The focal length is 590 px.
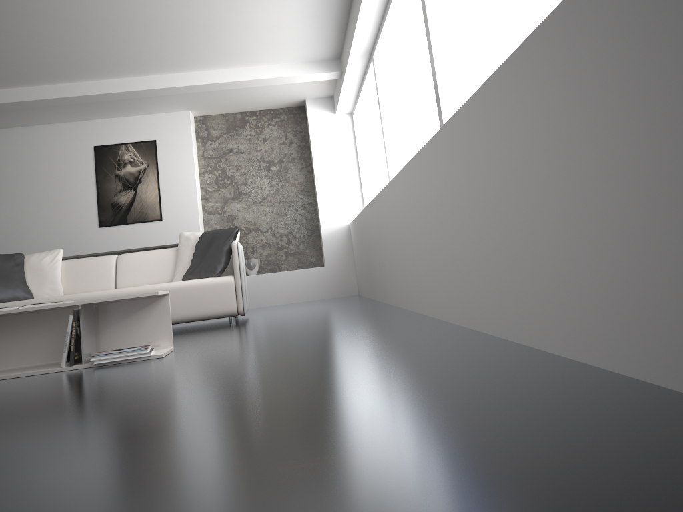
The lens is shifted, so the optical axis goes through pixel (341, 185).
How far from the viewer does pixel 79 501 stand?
3.01 ft

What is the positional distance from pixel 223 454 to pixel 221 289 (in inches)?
146

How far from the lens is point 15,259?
4971 mm

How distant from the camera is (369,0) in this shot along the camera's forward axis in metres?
4.38

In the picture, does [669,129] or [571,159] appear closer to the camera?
[669,129]

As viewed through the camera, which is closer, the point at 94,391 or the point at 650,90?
the point at 650,90

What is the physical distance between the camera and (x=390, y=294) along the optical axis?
179 inches

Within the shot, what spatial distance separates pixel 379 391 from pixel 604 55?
932 mm

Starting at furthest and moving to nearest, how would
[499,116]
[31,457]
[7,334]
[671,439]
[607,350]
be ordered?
[7,334]
[499,116]
[607,350]
[31,457]
[671,439]

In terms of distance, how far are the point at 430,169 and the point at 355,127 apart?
457 centimetres

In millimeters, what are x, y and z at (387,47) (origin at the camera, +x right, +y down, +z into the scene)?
(405, -1222, 5202)

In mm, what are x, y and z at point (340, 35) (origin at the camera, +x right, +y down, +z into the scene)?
(-9, -1424, 5550)

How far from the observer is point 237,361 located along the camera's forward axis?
7.68 ft

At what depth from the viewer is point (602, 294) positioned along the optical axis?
1.36 m

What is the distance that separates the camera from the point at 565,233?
4.94ft

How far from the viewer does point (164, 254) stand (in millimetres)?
5292

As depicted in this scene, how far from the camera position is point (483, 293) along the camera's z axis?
2235 mm

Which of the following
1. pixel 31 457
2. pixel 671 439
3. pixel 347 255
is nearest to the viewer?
pixel 671 439

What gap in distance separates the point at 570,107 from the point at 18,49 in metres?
4.99

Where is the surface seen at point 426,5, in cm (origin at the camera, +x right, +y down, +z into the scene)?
(49, -104, 339)

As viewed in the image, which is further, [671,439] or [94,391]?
[94,391]

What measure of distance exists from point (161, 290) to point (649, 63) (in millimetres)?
4187

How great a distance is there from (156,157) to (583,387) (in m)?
6.60
